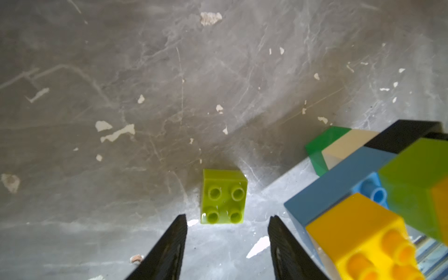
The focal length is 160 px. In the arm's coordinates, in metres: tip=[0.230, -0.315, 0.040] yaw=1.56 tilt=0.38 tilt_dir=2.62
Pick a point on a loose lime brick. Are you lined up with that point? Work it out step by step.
Loose lime brick: pixel (224, 196)
Going straight down, the gripper lands at: (221, 211)
Gap right in the image ≈ 0.003 m
Gap up in the image ≈ 0.010 m
Image right, in the arm's axes = (cos(yaw), sin(yaw)) = (cos(1.56), sin(1.56)) = (0.011, 1.000)
Image up, in the arm's axes = (-sin(yaw), cos(yaw)) = (-1.000, 0.011)
Move = gap right × image right + gap up × image up = 0.003 × (0.011, 1.000) + 0.010 × (-1.000, 0.011) = (-0.010, 0.003) m
New position = tip + move = (0.230, -0.315) + (-0.010, 0.003) = (0.220, -0.312) m
Length of the move = √((-0.010)² + 0.003²) = 0.010 m
Lined up (within 0.02 m)? 0.010 < 0.02, so yes
